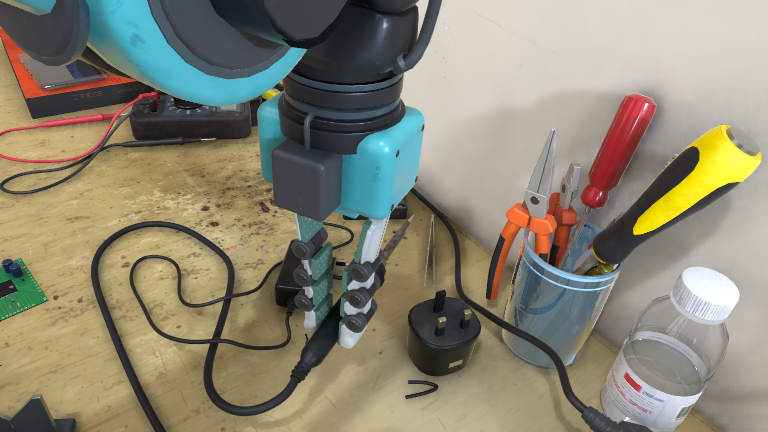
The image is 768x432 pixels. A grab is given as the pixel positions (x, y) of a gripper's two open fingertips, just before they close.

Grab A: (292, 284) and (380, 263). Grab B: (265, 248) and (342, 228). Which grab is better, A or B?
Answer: B

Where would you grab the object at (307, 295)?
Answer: [[269, 253], [337, 227]]

